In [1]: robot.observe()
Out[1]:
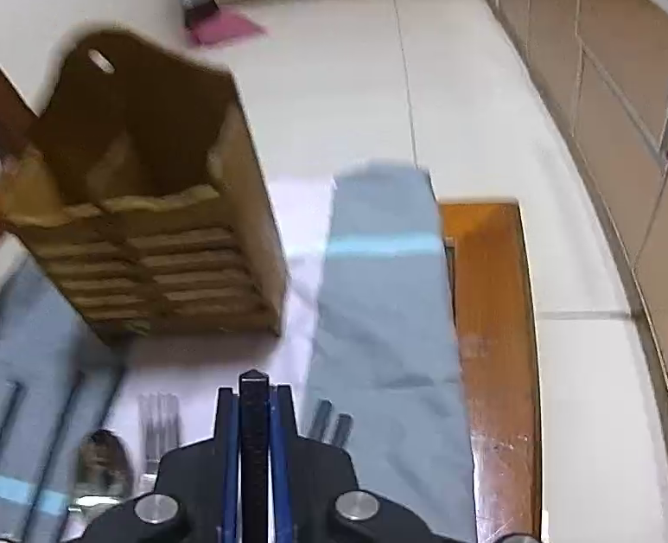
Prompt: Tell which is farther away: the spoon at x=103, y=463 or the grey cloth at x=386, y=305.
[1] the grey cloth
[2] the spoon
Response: [1]

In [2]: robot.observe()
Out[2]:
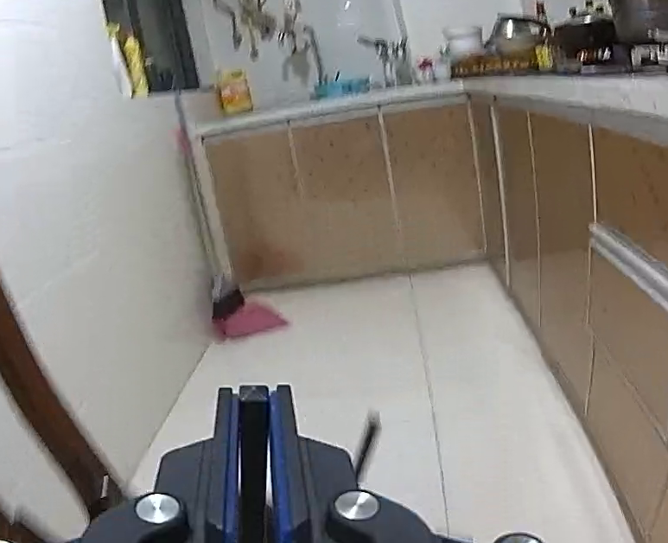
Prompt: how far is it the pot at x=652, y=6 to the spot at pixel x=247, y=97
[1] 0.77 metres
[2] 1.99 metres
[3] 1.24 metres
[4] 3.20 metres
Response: [2]

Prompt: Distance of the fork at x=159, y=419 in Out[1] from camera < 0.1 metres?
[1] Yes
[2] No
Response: [2]

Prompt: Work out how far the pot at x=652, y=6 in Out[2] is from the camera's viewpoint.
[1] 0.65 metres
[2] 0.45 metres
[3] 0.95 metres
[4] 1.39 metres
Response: [3]

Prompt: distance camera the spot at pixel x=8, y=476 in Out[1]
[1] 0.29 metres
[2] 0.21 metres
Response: [1]

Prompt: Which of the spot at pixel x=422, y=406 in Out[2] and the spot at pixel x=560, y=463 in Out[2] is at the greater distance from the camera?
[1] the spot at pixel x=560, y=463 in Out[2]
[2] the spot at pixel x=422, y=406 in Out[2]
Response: [2]

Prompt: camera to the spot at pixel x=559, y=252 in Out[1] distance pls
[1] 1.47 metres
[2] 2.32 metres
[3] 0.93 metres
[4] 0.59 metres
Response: [3]

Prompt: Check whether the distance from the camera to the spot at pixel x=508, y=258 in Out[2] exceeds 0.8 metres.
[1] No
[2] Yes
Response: [2]

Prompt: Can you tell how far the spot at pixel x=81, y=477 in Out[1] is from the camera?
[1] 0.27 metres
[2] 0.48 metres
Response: [1]

